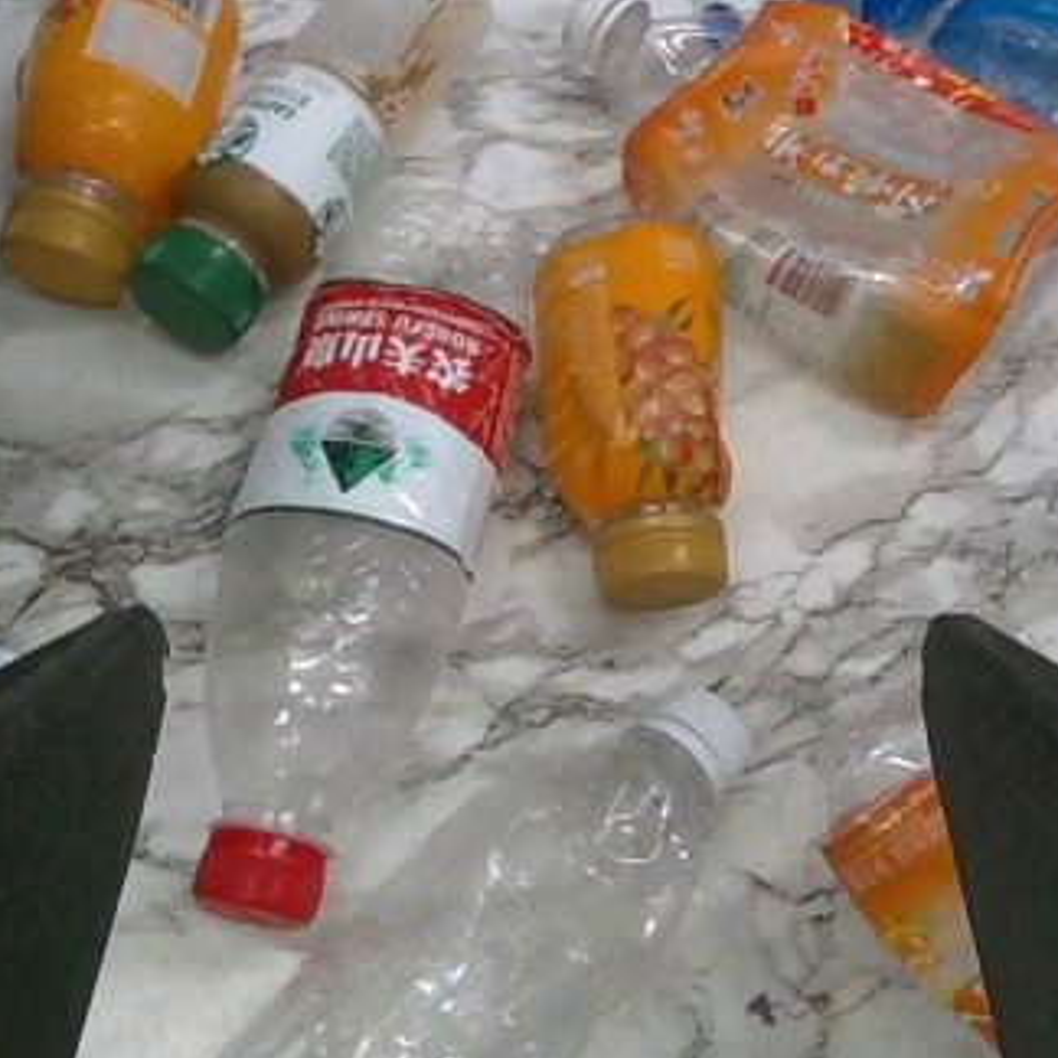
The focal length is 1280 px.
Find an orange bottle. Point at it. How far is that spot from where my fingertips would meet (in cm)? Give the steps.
Where the fingertips would meet: at (540, 645), depth ≈ 14.9 cm
Orange bottle: at (135, 44), depth ≈ 40.4 cm
Forward = object depth - fingertip depth = 40.4 - 14.9 = 25.5 cm
Right of the fingertips ≈ -14.0 cm
Down from the fingertips ≈ -15.8 cm
Distance = sqrt(forward^2 + right^2 + down^2) = sqrt(25.5^2 + (-14.0)^2 + (-15.8)^2) = 33.1 cm
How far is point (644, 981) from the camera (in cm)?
35.4
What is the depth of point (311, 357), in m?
0.376
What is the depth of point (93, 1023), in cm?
32.8
